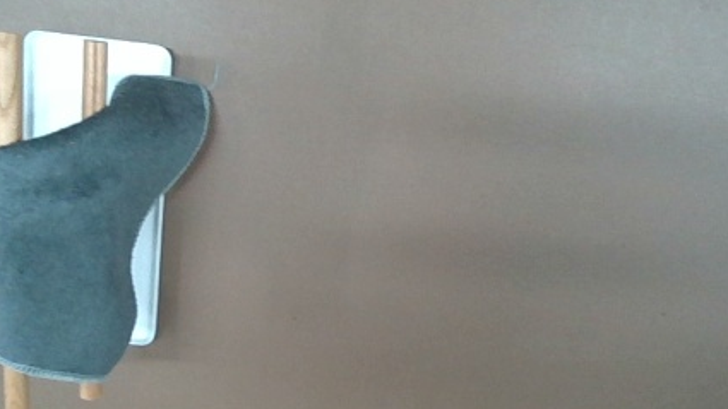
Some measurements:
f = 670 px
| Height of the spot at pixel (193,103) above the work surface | 2.3 cm |
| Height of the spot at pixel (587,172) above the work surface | 0.0 cm |
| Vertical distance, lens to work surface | 51.1 cm |
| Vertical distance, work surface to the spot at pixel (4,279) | 12.8 cm |
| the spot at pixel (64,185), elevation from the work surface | 12.1 cm |
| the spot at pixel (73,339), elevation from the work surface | 11.2 cm |
